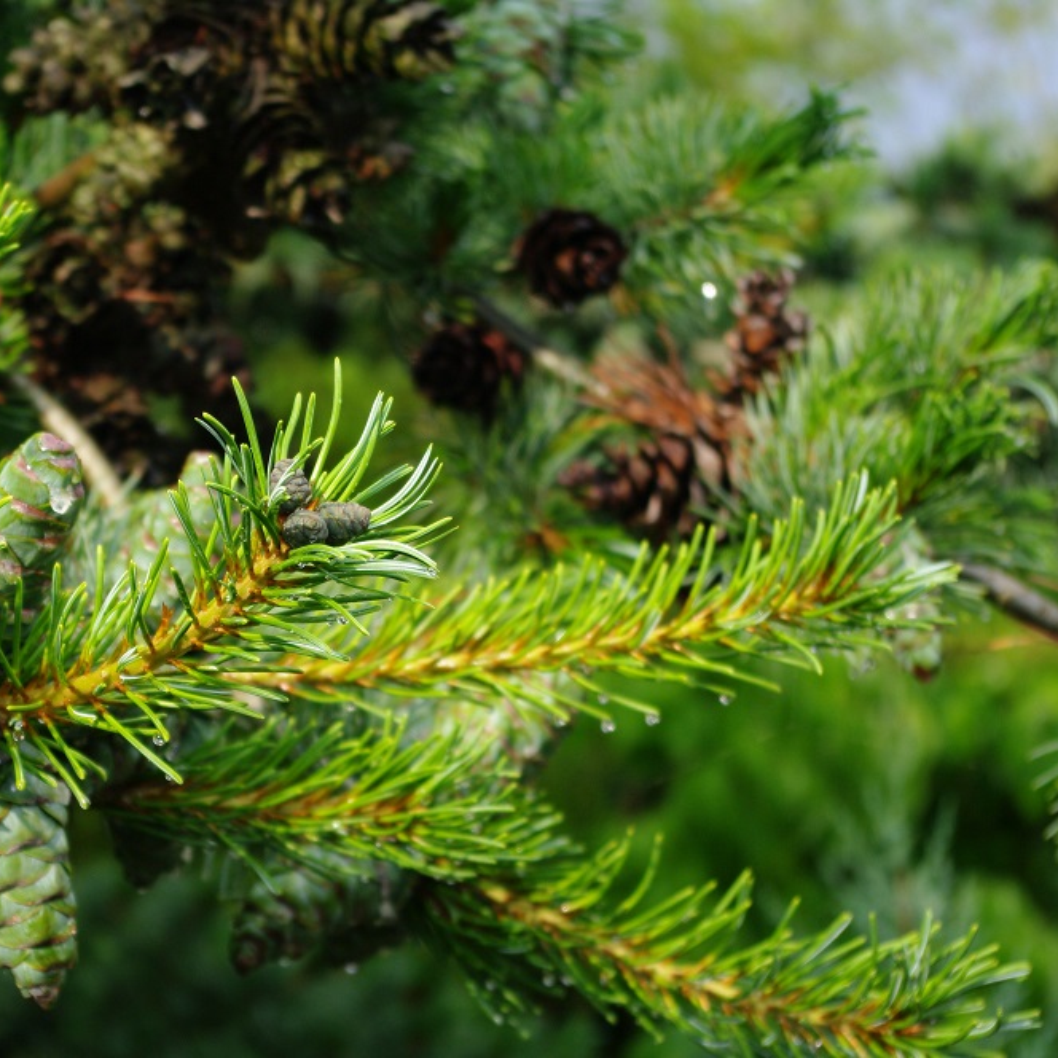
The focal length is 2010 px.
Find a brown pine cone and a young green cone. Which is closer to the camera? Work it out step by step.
Brown pine cone: pixel (660, 458), depth ~ 63.5 cm
Young green cone: pixel (15, 869), depth ~ 47.0 cm
Comparison: 47.0 < 63.5
Answer: young green cone
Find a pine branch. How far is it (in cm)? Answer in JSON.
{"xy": [641, 619], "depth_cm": 51.7}
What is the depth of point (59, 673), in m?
0.47
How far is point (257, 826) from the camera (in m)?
0.52
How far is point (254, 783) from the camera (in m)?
0.52
